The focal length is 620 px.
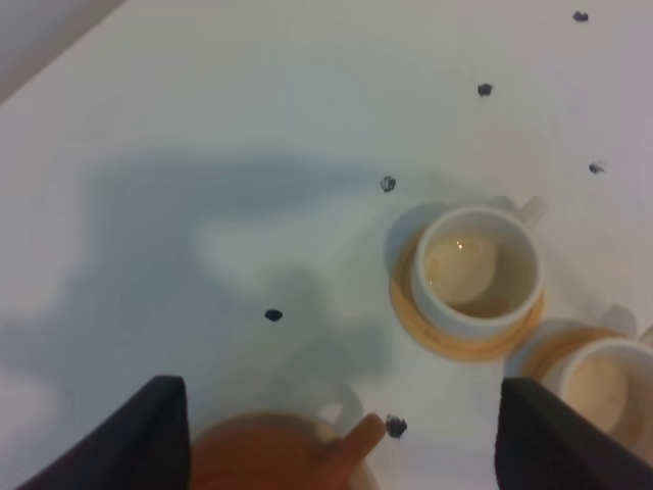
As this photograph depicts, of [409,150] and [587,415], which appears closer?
[587,415]

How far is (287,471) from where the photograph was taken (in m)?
0.227

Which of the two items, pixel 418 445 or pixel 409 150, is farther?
pixel 409 150

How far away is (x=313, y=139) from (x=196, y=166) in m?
0.065

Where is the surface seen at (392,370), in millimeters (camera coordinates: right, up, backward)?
(32, -61, -296)

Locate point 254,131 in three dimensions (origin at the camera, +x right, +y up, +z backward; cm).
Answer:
(-3.8, 6.0, -33.8)

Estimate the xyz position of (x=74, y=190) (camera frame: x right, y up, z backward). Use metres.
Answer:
(-0.133, 0.027, -0.333)

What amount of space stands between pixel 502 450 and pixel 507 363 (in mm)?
188

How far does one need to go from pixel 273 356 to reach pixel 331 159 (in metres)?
0.107

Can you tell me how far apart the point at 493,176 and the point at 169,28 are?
20.1 centimetres

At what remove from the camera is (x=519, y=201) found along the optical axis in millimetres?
317

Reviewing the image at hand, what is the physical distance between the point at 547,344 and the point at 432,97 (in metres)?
0.141

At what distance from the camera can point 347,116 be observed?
0.337 metres

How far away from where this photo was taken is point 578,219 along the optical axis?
31.3 centimetres

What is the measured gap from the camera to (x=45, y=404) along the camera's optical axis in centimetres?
30.1

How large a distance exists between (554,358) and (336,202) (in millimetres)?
129

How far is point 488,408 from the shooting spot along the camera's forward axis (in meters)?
0.289

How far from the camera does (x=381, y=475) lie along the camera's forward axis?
28.3cm

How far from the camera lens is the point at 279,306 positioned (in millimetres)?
308

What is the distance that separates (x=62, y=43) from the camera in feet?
1.201

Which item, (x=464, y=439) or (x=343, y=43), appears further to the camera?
(x=343, y=43)
